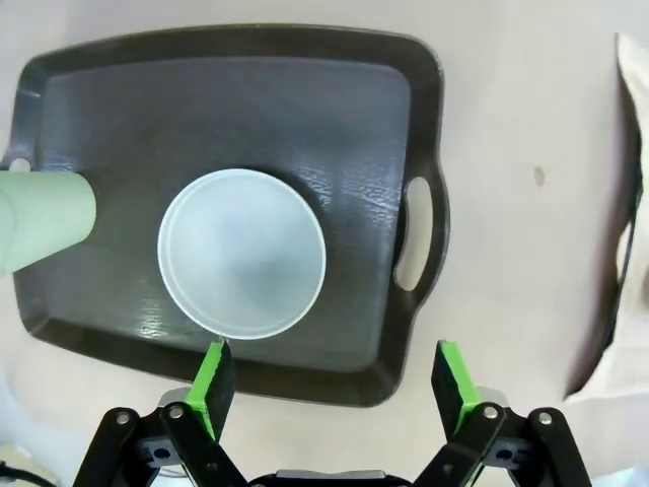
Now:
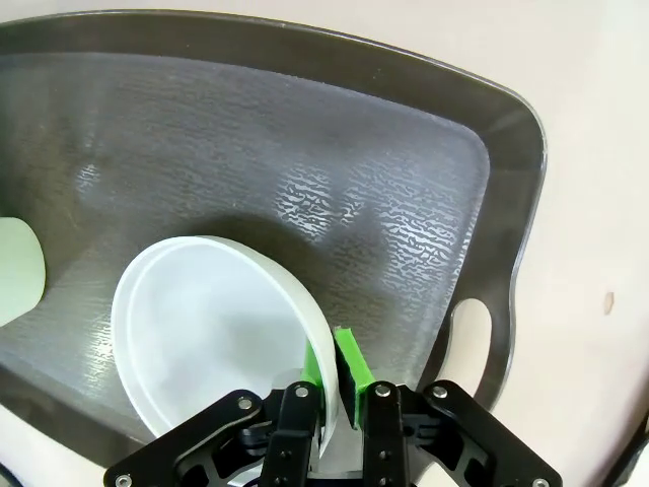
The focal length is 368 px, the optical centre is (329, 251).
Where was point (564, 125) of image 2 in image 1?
[464, 51]
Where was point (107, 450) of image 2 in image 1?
[165, 361]
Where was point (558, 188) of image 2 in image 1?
[468, 95]
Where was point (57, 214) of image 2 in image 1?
[117, 178]
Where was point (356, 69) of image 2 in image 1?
[309, 44]
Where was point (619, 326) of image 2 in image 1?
[556, 195]
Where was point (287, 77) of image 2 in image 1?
[268, 58]
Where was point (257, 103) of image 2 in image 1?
[251, 78]
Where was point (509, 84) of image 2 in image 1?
[417, 33]
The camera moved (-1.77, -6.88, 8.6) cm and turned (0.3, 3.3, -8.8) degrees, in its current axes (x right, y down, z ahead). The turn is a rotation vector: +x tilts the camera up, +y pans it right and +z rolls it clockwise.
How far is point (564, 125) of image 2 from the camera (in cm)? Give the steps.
Same point in image 1: (464, 51)
Lens distortion: too large to triangulate
Depth by eye: about 17.3 cm
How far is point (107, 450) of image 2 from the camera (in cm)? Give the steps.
Same point in image 1: (165, 361)
Lens distortion: too large to triangulate
Depth by eye: about 20.4 cm
